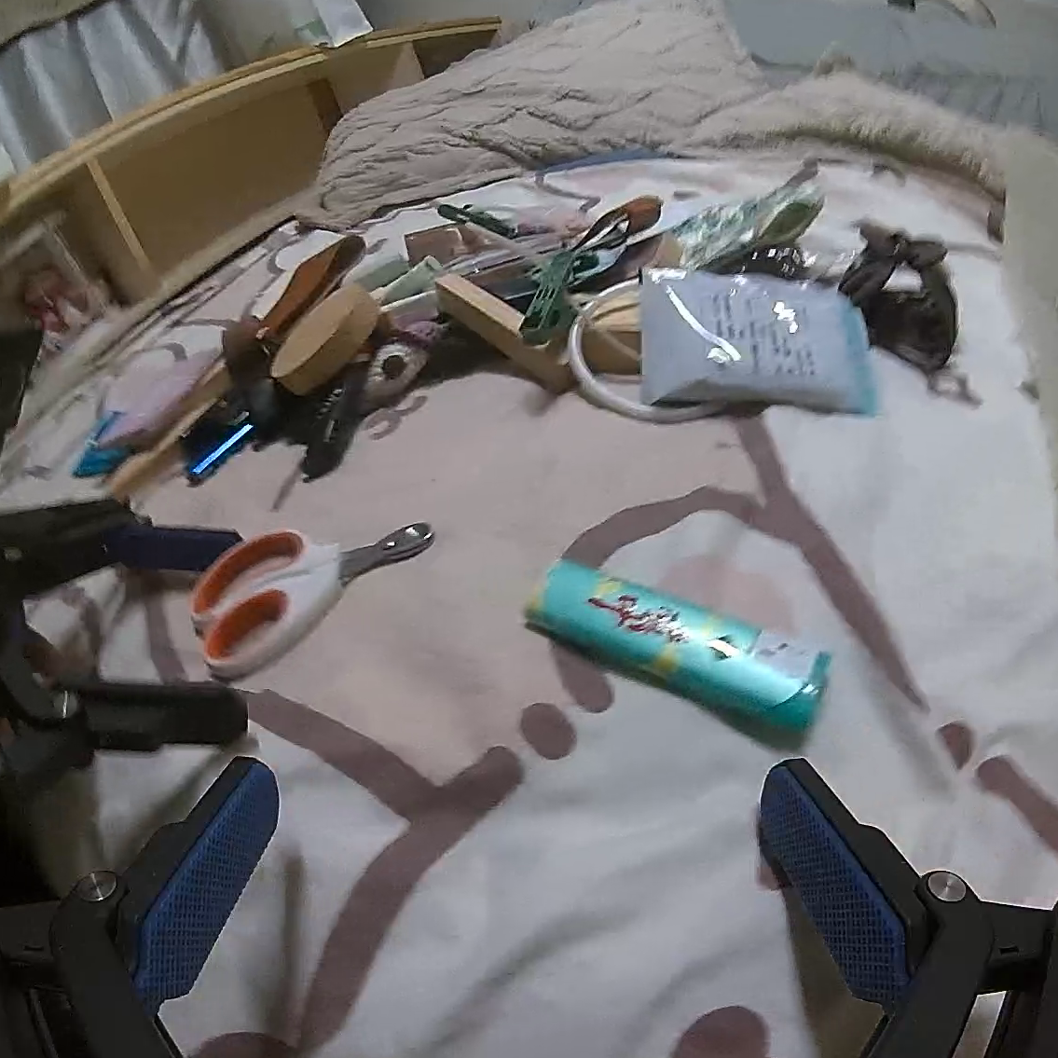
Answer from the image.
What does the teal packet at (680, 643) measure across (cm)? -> Roughly 2.3 centimetres
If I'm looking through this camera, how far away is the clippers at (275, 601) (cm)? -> Roughly 18.5 centimetres
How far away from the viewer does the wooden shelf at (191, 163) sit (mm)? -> Roughly 698 millimetres
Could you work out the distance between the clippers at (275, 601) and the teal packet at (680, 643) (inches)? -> Roughly 5.2 inches
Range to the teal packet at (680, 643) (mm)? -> Roughly 135 millimetres
